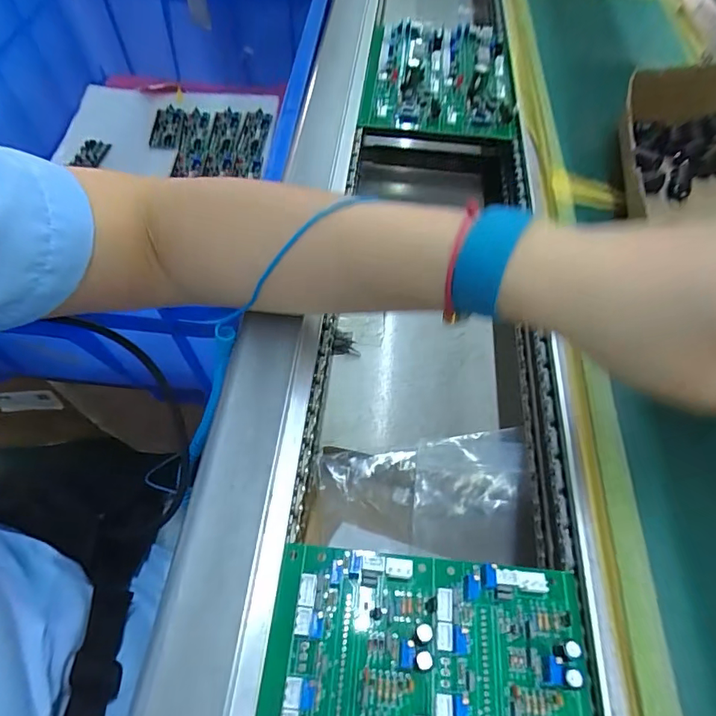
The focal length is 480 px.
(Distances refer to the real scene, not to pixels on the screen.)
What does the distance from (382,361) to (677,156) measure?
0.272 metres

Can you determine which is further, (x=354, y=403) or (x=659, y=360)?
(x=354, y=403)

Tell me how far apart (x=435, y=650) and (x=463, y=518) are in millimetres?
122

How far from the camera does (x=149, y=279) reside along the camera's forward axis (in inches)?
10.14

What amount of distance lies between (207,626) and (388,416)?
0.208m

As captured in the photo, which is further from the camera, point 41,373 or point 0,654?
point 41,373

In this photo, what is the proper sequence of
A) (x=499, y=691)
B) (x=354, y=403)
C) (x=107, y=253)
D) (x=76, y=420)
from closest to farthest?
(x=499, y=691)
(x=107, y=253)
(x=354, y=403)
(x=76, y=420)

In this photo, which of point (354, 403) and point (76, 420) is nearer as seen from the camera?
point (354, 403)

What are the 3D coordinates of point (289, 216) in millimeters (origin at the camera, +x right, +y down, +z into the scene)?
(-35, -71, 242)

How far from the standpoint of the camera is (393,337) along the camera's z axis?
1.370ft

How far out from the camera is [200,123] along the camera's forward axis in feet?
2.220

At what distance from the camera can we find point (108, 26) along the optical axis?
77.1 cm

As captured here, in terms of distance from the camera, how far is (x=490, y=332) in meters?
0.414

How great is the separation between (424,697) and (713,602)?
0.436 ft

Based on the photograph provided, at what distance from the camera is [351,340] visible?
41.5 cm

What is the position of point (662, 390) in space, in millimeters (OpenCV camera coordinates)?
(115, 12, 182)

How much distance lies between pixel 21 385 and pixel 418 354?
2.511ft

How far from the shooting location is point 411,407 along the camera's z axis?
0.383m

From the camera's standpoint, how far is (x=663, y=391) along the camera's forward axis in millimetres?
182

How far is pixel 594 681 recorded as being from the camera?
203mm

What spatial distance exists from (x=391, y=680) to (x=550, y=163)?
348 millimetres

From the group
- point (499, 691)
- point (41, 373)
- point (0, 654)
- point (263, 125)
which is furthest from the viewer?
point (263, 125)

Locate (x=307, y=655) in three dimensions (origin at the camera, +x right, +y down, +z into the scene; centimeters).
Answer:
(-2.1, 12.5, 20.2)
